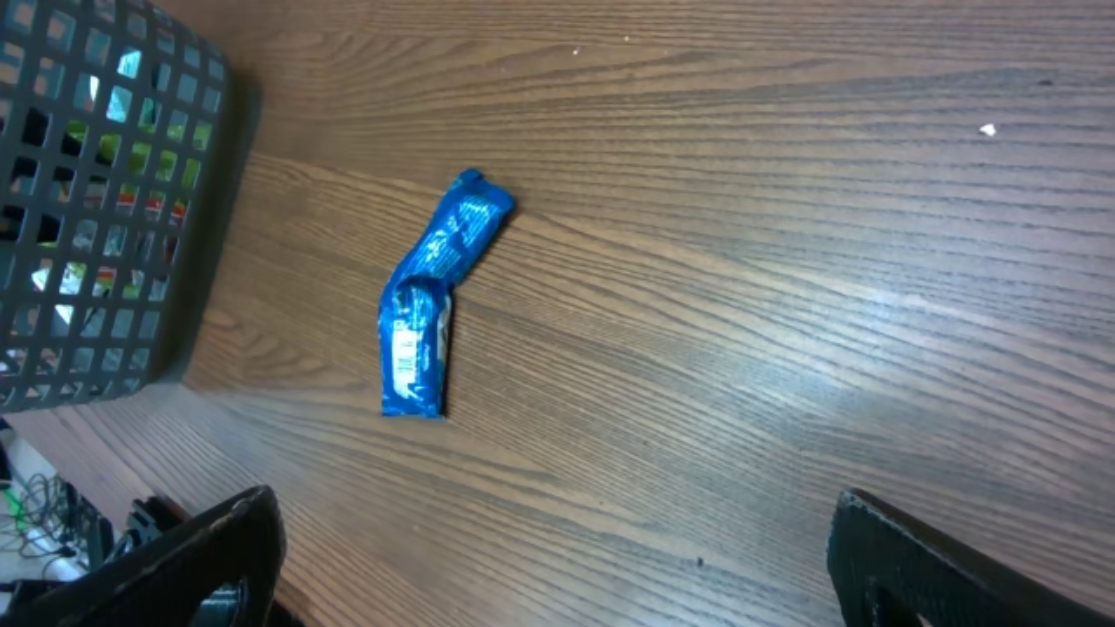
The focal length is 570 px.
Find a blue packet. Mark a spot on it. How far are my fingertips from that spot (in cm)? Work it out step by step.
Where the fingertips would meet: pixel (551, 518), depth ≈ 9.5 cm
Blue packet: pixel (474, 208), depth ≈ 38.9 cm
Forward = object depth − fingertip depth = 38.9 − 9.5 = 29.4 cm
Right of the fingertips ≈ -5.3 cm
Down from the fingertips ≈ -10.6 cm
Total distance = √(forward² + right² + down²) = √(29.4² + (-5.3)² + (-10.6)²) = 31.7 cm
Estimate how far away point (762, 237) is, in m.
0.322
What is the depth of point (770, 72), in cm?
33.1
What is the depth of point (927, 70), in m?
0.292
